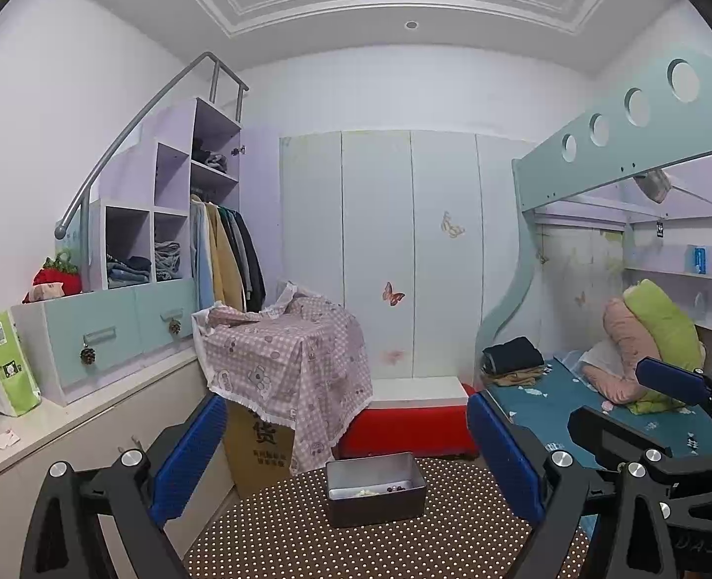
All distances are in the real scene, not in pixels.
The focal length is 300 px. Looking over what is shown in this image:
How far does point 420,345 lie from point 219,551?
5.145ft

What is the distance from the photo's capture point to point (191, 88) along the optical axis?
1.513m

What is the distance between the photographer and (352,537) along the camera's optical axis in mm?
331

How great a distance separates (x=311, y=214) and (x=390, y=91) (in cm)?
94.6

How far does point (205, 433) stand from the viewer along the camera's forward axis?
0.090 m

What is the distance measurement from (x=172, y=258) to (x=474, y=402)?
1.361 m

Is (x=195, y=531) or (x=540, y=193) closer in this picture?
(x=195, y=531)

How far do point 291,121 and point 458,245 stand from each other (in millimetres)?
1277

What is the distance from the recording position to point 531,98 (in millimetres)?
1509

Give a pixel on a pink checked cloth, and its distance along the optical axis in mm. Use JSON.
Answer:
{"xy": [294, 355], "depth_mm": 1005}

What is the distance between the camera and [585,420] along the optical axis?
99 millimetres

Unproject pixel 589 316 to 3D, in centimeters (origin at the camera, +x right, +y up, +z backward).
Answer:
(152.3, -14.6, -156.8)

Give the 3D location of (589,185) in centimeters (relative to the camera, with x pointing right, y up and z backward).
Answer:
(86.8, 40.3, -84.6)

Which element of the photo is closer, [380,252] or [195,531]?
[195,531]

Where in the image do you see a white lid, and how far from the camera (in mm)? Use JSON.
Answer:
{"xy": [415, 392], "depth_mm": 1540}

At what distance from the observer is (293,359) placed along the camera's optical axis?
1002 mm

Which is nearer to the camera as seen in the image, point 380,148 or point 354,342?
point 354,342

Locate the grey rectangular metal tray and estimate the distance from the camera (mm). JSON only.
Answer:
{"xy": [376, 506], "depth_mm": 352}

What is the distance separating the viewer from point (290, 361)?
39.30 inches

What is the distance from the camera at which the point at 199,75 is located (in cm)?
156.3
